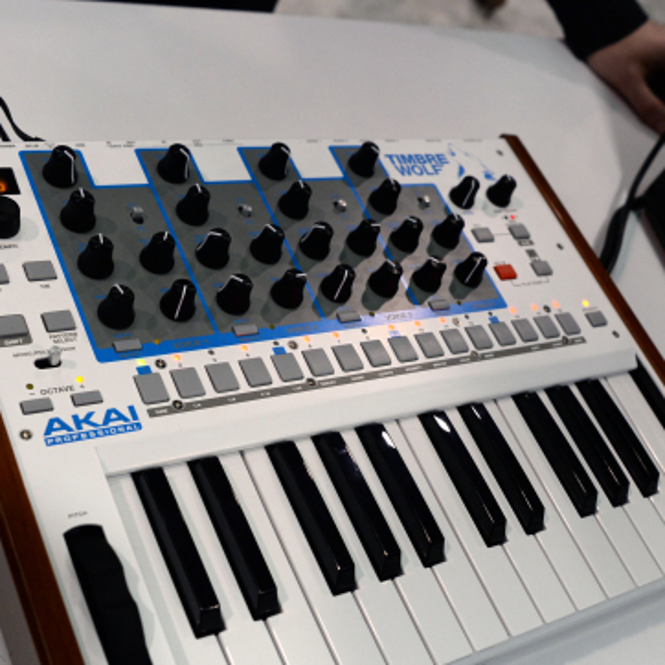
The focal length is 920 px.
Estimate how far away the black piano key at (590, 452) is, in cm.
54.7
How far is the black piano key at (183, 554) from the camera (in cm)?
41.1
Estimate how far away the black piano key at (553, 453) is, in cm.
53.6
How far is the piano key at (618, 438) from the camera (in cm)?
56.7
